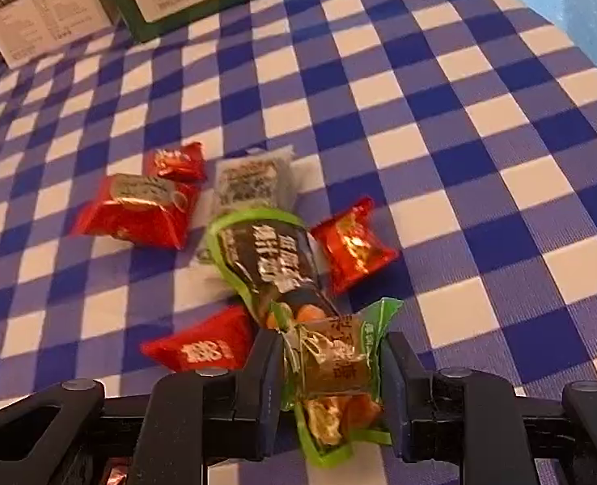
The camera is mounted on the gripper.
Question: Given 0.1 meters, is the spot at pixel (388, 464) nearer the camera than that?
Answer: No.

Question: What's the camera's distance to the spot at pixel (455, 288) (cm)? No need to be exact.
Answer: Around 25 centimeters.

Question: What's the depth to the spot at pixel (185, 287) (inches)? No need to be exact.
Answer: Around 12 inches.

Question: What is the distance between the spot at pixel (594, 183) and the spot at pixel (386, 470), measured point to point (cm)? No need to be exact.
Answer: Around 16 centimeters.

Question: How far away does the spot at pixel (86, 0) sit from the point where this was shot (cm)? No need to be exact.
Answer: Around 54 centimeters.

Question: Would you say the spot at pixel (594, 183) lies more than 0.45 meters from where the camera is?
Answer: No.

